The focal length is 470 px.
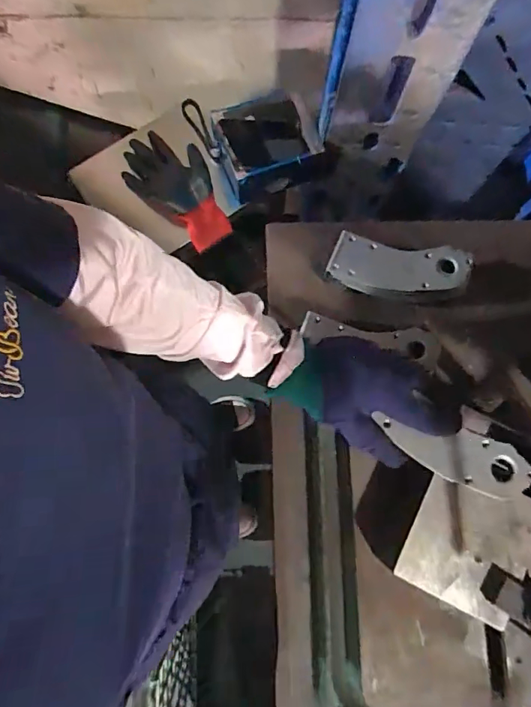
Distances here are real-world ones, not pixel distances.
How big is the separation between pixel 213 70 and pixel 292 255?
0.390 m

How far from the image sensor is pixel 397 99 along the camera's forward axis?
63.6cm

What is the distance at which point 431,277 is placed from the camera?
0.610 meters

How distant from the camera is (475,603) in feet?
1.511

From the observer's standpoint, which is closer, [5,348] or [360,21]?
[5,348]

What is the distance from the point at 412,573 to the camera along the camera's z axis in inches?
18.24

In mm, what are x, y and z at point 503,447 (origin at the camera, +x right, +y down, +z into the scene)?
(243, 96, 485)

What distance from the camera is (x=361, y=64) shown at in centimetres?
58.3

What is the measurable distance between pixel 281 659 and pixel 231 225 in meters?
0.609

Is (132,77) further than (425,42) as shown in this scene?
Yes

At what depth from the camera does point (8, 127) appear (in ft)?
2.818

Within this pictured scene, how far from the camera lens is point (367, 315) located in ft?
2.249

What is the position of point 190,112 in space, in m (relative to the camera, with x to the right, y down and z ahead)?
(-0.132, -0.429, 0.827)

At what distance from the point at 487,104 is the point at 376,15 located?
1.278ft

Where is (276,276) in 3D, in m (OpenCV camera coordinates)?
(0.016, -0.115, 0.693)

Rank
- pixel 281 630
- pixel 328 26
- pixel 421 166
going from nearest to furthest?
pixel 281 630, pixel 328 26, pixel 421 166

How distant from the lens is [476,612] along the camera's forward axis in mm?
460

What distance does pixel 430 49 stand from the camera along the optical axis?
0.551 m

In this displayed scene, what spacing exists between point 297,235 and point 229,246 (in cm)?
13.2

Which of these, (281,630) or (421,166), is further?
(421,166)

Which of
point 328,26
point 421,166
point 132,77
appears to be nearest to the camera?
point 328,26

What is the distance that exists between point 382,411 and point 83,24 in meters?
0.761

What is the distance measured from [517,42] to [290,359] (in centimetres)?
62.2
